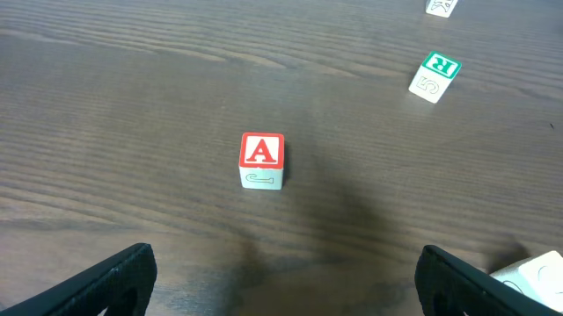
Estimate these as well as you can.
Would you say the cube seen at [532, 276] is less than 7 cm from the gripper's fingertips? Answer yes or no.
Answer:
no
Looking at the image, does the block seen at [260, 161] sit to the right of the end effector? Answer yes or no.
Answer:
no
how far away is the block seen at [260, 161] from the camera in this shot
Use cm. No need to be exact.
Answer:
19 cm
